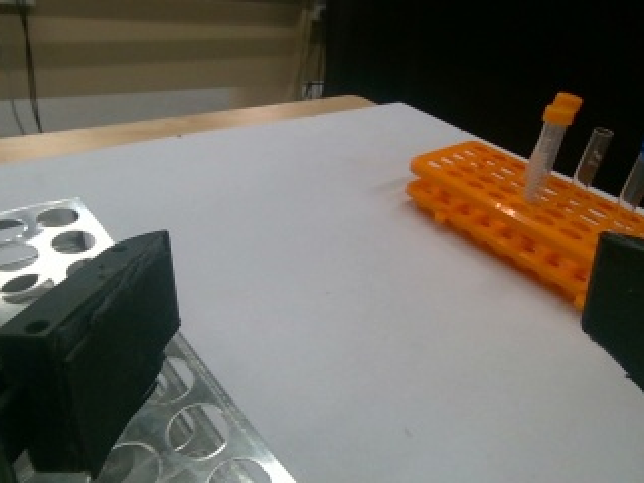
What distance is there between the spot at pixel (421, 141) and the spot at pixel (87, 109)? I need it in m.
Answer:
1.892
What distance is there between the spot at pixel (423, 117) and the spot at pixel (498, 337)? I need it in m.
Answer:
0.463
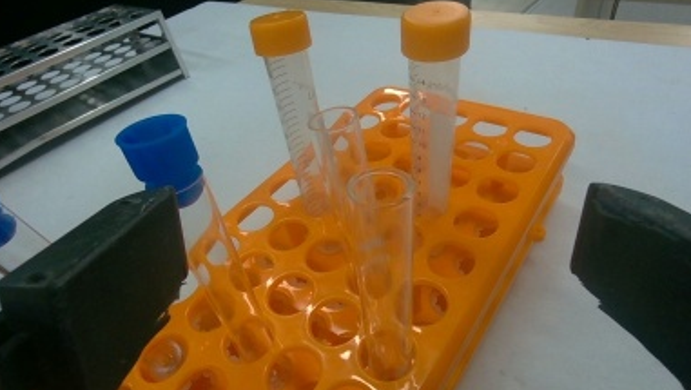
What distance is there between the spot at pixel (561, 321) and the spot at pixel (679, 71)? I need it in m.
Answer:
0.258
What distance is there between the spot at pixel (223, 233) and the spot at pixel (19, 209)? I need it in m.
Answer:
0.297
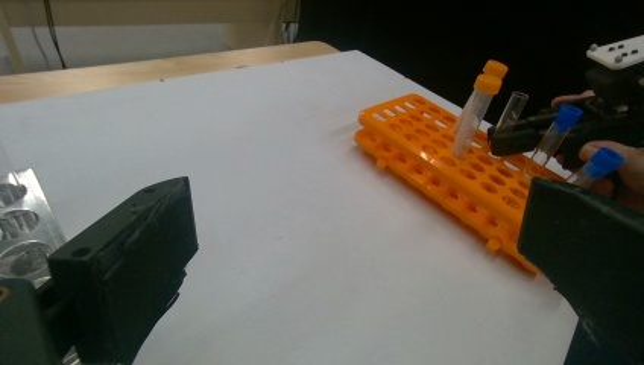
What distance is there between the spot at pixel (562, 207) and the spot at pixel (362, 315)? I need it in m.
Answer:
0.188
What distance is there between the spot at pixel (278, 251) and the spot at pixel (202, 218)? I need it in m.
Answer:
0.070
